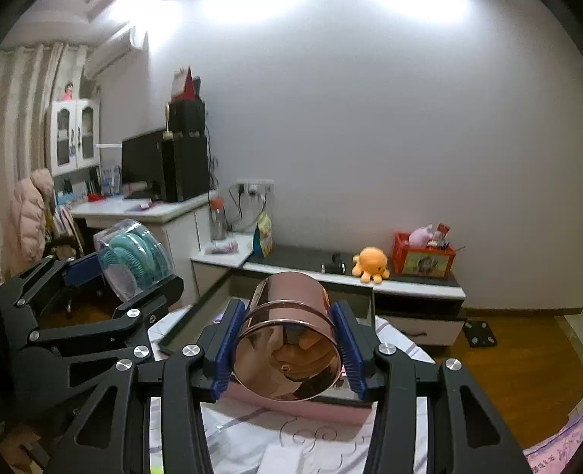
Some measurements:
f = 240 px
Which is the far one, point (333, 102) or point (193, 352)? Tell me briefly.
My answer is point (333, 102).

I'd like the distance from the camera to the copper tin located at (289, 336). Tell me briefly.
0.08m or so.

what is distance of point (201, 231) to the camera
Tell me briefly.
Depth: 1.29m.

